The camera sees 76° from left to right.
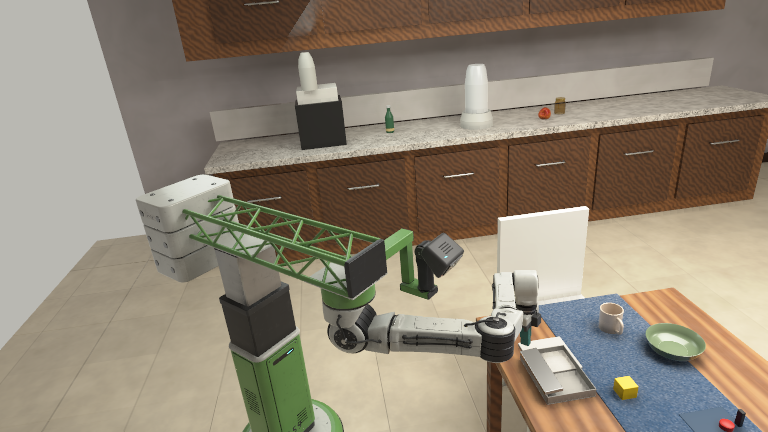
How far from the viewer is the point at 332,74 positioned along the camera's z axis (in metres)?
4.378

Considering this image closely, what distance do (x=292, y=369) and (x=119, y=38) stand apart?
359.0 cm

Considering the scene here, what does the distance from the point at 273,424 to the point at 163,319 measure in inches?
84.43

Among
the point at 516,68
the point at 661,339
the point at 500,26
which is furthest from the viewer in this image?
the point at 516,68

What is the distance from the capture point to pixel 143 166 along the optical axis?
4.468 meters

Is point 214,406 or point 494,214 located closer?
point 214,406

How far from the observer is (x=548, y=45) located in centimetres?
454.0

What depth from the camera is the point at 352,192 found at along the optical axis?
3.863 meters

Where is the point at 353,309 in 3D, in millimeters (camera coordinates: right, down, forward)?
(-76, 232, 1225)

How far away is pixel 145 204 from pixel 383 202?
251.7 centimetres

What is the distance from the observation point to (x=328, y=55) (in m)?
4.310

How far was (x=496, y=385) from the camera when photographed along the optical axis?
79.67 inches

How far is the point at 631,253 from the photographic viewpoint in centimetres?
376.1

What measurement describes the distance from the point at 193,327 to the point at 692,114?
161.57 inches

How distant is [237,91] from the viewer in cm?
432.4

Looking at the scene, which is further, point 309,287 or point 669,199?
point 669,199

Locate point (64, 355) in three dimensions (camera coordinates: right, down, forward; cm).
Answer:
(-205.5, 89.7, 317.6)

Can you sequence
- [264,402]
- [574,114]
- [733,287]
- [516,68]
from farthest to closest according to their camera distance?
1. [516,68]
2. [574,114]
3. [733,287]
4. [264,402]

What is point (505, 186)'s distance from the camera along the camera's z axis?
4059mm

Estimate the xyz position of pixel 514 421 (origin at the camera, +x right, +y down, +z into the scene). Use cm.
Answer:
(63.7, 100.3, 240.9)

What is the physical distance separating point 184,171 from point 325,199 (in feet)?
5.123

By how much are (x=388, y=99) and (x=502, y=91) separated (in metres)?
1.015

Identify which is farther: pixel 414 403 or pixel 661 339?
pixel 414 403
